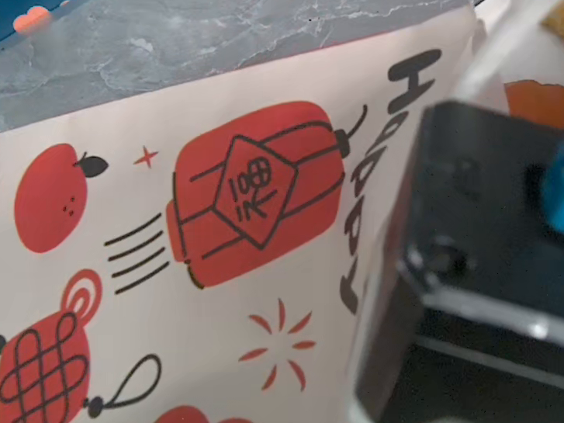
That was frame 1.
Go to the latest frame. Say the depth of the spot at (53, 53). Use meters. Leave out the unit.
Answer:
0.443
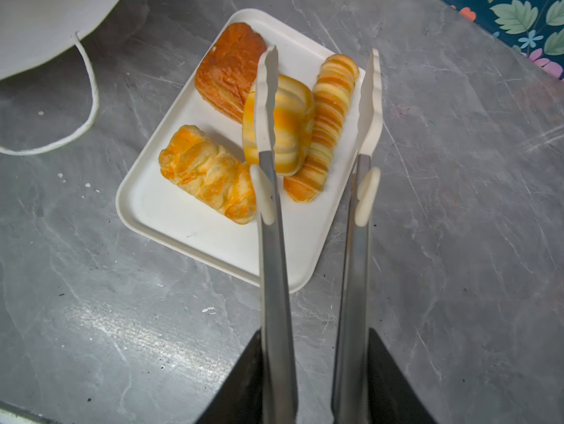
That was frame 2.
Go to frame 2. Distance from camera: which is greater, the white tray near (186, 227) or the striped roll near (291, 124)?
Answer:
white tray
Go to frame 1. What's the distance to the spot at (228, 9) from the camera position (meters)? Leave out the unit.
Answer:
0.419
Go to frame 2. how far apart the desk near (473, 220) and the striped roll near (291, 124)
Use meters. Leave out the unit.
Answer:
0.293
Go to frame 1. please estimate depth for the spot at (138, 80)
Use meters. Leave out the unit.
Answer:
0.413
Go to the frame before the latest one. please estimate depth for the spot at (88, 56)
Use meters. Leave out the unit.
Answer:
0.434
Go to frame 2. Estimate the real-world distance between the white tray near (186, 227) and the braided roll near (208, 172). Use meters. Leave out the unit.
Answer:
0.070
